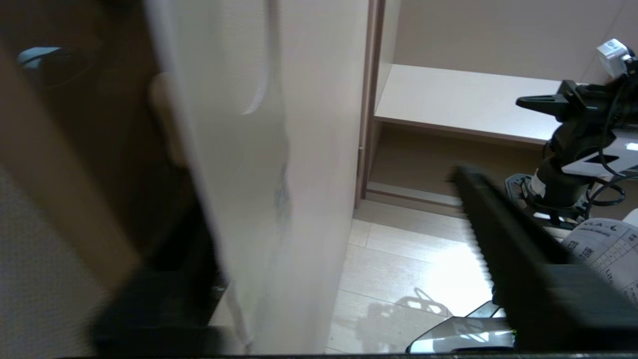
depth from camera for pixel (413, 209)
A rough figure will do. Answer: 4 feet
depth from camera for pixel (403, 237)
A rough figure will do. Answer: 4 feet
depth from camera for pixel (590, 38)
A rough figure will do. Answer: 4 feet
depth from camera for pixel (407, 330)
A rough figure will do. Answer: 3 feet
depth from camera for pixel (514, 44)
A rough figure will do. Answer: 4 feet
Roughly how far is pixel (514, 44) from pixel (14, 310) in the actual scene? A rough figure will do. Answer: 5 feet
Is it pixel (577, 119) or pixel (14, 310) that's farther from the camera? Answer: pixel (577, 119)
